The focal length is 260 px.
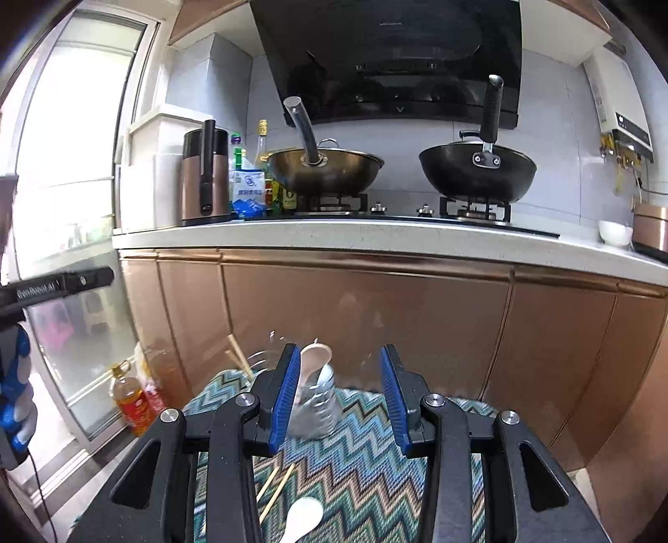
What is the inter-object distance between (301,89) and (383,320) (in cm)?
87.3

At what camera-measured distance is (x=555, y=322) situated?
356 millimetres

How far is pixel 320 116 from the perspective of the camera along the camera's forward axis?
85.0 cm

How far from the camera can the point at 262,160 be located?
2.534ft

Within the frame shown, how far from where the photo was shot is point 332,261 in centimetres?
44.1

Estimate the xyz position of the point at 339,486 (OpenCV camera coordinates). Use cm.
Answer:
(-0.1, 29.5, 29.2)

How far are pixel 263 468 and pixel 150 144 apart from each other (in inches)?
32.71

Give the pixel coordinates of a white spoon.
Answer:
(302,520)

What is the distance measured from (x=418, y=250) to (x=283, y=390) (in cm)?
34.8

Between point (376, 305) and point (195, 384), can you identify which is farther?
point (195, 384)

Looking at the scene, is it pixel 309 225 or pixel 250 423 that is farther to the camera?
pixel 309 225

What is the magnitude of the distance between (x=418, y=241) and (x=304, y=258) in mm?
198

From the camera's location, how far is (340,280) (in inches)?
17.63

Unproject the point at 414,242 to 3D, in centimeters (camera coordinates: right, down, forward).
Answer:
(11.7, -6.6, 38.9)

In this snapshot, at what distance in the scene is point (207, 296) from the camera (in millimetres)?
556

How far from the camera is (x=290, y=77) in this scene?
702 millimetres

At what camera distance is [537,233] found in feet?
1.240
